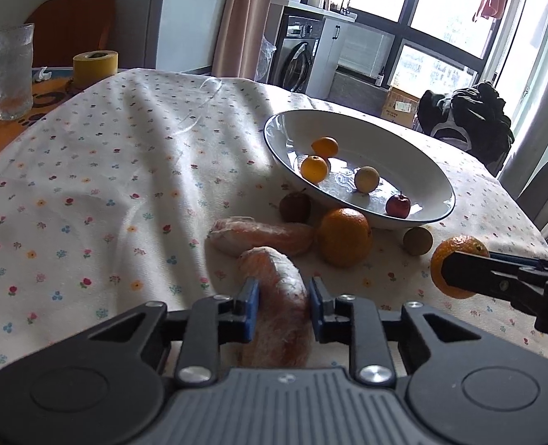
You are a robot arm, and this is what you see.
Tell me how far into the scene the spot at pixel (510, 241) sits, measured from the camera. [millimeters] Tell me briefly.
About 301 mm from the camera.
Does the spot at pixel (390, 32) or the spot at pixel (344, 140) sit farther from the camera? Tell me briefly.
That's the spot at pixel (390, 32).
Judging from the image, how far is the spot at pixel (510, 241) from the spot at pixel (479, 291), in millimeters? Tell me briefly.
Approximately 256 mm.
